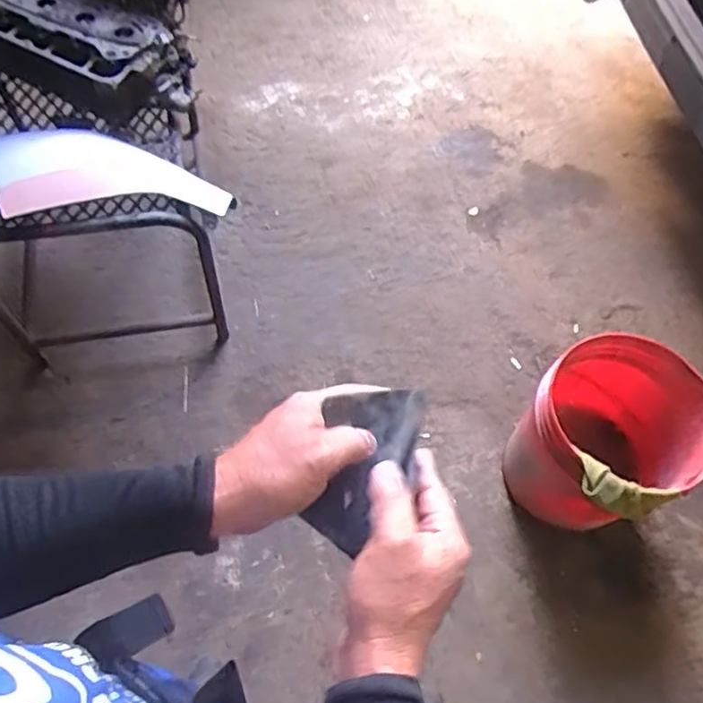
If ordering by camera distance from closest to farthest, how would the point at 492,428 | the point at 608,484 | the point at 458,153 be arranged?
1. the point at 608,484
2. the point at 492,428
3. the point at 458,153

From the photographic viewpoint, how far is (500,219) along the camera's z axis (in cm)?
188.0

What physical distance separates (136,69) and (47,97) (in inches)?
10.03

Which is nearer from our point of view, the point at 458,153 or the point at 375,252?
the point at 375,252

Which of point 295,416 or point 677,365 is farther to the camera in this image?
point 677,365

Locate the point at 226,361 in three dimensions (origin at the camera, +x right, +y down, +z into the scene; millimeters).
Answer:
(-315, 25, 1615)

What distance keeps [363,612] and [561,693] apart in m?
1.134

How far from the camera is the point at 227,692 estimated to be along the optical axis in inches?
17.50

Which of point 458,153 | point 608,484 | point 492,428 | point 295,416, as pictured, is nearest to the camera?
point 295,416

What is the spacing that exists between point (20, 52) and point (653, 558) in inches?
64.62

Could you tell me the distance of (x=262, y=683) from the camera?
4.143 ft

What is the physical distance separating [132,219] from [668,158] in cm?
160.6

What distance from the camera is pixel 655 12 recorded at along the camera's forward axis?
1.699 metres

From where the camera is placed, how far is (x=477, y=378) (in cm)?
162.2

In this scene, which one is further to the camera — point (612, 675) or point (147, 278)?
point (147, 278)

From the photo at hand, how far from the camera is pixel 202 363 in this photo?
61.55 inches

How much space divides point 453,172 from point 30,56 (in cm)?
118.5

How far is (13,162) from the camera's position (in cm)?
115.8

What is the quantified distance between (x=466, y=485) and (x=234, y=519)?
3.806ft

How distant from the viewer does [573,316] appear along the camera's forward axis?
1736 millimetres

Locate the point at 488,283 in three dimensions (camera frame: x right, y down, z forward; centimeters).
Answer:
(36.9, -18.4, 176.7)

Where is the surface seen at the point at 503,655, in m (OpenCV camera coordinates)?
(0.306, 0.613, 1.310)

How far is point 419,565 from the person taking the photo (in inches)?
14.32
